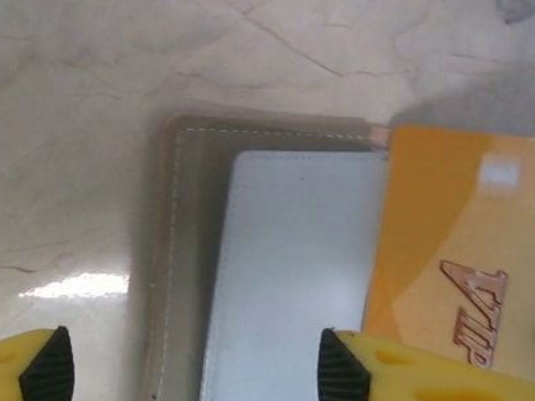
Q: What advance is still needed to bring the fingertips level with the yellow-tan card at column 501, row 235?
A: Roughly 4.1 centimetres
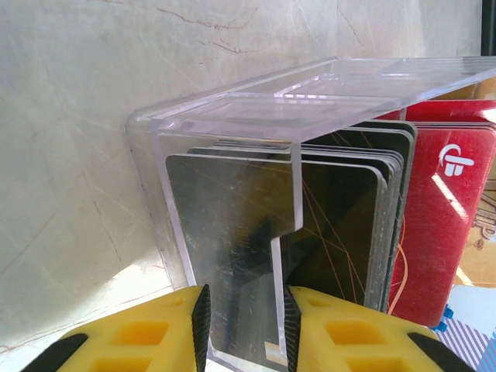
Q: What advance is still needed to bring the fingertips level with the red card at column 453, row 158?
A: Roughly 1.7 centimetres
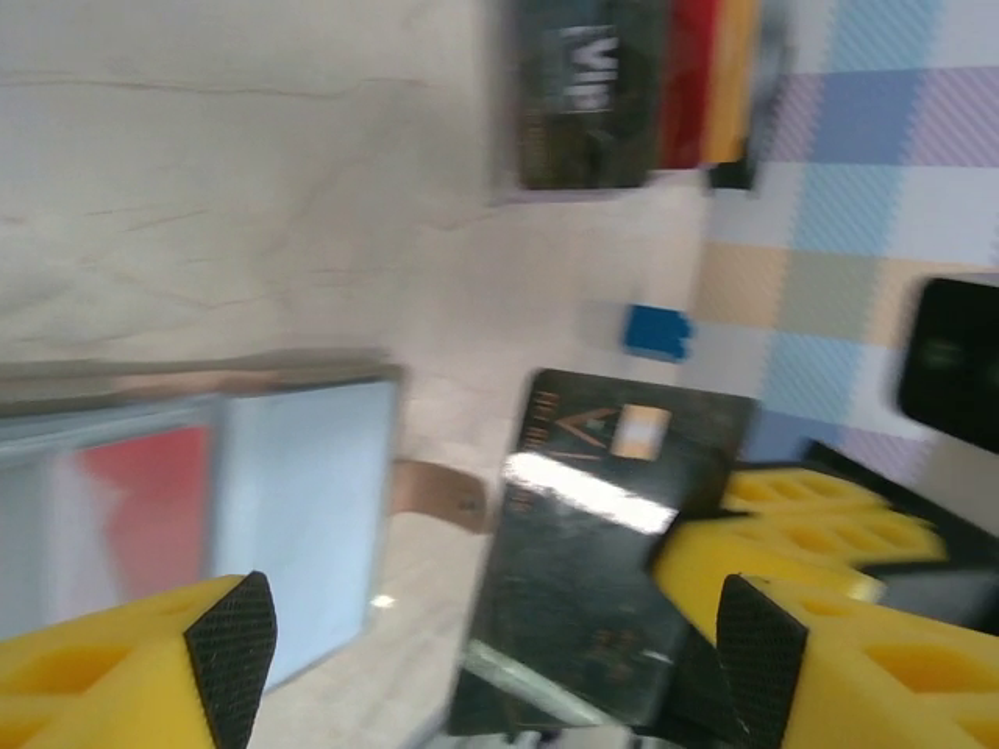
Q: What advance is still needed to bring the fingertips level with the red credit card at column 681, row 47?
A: Roughly 22.8 centimetres
